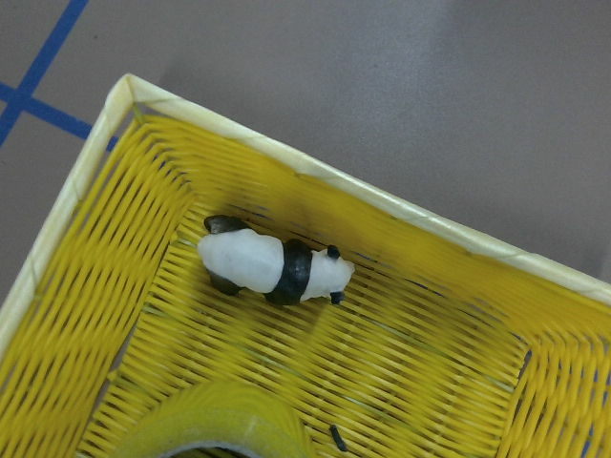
<question>i need the depth for pixel (526, 78)</question>
<answer>~287 mm</answer>
<question>depth from camera for pixel (316, 320)</question>
<answer>~256 mm</answer>
<question>Is pixel (168, 99) more remote from the camera than pixel (389, 161)? (yes/no)</question>
<answer>no</answer>
<question>Depth to pixel (321, 225), please.</question>
<answer>~242 mm</answer>
<question>Could you tell me how far apart pixel (316, 320) and pixel (393, 166) really are?</question>
<answer>~106 mm</answer>
<question>Please determine how far apart pixel (321, 225) and pixel (389, 161) are.</question>
<answer>~68 mm</answer>
<question>Give the depth of pixel (393, 166) relative to the camera.</question>
<answer>~275 mm</answer>
<question>Can you tell how far pixel (136, 237) is from the camera?</question>
<answer>~233 mm</answer>
